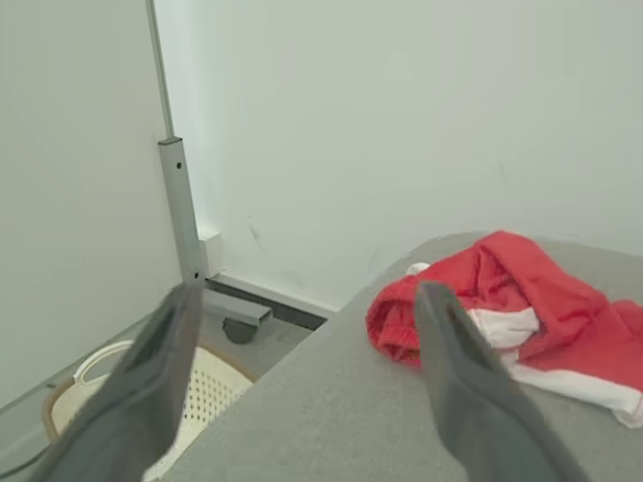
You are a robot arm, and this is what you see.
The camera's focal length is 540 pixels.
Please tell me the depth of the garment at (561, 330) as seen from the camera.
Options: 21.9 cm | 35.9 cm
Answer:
35.9 cm
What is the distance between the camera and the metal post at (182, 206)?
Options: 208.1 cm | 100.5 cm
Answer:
100.5 cm
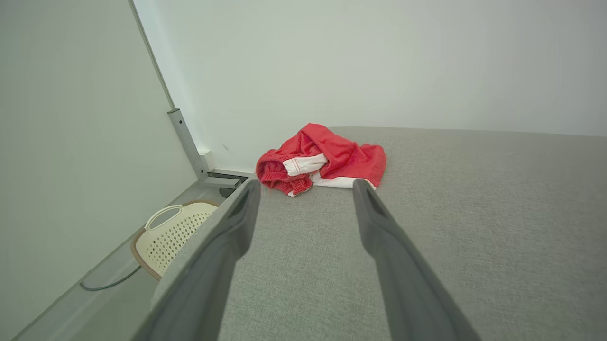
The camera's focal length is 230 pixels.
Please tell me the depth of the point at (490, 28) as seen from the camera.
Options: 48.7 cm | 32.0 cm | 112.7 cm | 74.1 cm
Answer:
48.7 cm
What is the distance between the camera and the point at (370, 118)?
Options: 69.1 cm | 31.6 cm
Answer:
69.1 cm
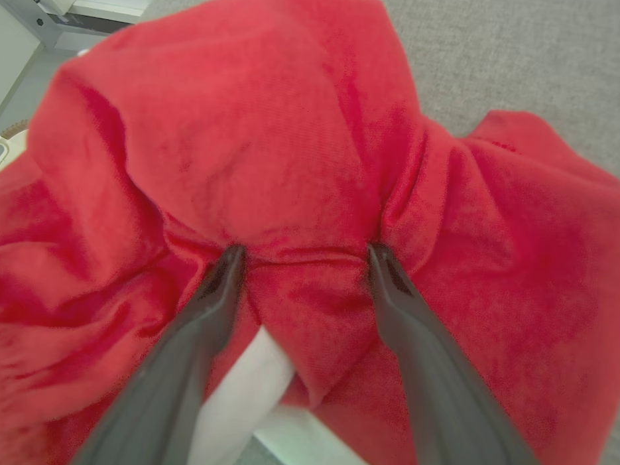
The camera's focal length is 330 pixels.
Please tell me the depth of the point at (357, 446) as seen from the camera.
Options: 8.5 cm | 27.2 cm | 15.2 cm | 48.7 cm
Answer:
8.5 cm
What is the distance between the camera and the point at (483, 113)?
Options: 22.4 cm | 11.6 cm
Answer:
11.6 cm
